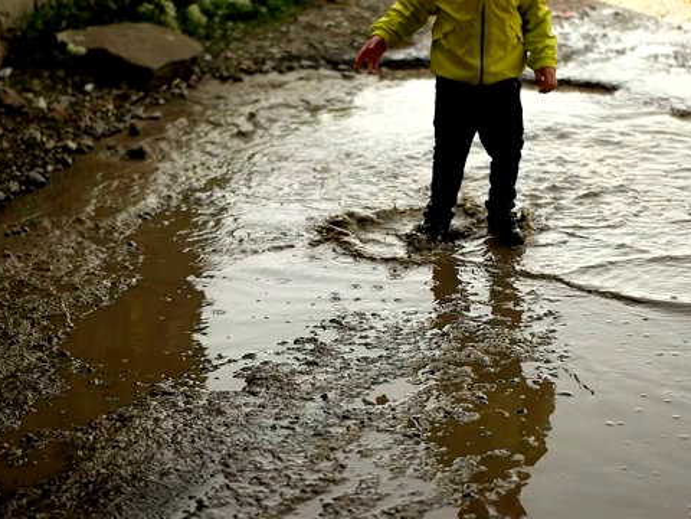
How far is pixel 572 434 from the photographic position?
309 cm

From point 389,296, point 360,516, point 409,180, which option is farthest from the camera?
point 409,180

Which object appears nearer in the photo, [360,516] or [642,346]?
[360,516]

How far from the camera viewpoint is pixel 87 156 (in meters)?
5.63

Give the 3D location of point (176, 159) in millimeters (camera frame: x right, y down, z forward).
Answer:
(-886, -524, 5551)

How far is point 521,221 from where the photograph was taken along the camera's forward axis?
454 cm

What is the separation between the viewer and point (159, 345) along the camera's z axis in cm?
374

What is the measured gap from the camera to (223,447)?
10.1ft

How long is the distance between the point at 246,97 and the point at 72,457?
368 cm

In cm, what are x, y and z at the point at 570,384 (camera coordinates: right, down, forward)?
(72, 40, 336)

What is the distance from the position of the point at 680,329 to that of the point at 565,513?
1149mm

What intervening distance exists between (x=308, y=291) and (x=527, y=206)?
3.96ft

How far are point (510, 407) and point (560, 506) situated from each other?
0.52 m

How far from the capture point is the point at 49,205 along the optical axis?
504 centimetres

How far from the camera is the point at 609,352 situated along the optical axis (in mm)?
3524

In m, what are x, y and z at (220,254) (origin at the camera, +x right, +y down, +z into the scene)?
(-0.52, -0.02, 4.46)

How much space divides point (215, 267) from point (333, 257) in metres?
0.49

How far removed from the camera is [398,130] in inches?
228

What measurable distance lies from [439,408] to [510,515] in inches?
21.7

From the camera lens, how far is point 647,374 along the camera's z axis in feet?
11.1

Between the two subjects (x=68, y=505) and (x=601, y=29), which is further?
(x=601, y=29)

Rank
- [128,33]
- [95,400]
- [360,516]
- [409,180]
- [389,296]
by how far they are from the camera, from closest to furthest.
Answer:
[360,516] < [95,400] < [389,296] < [409,180] < [128,33]

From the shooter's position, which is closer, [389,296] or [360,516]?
[360,516]
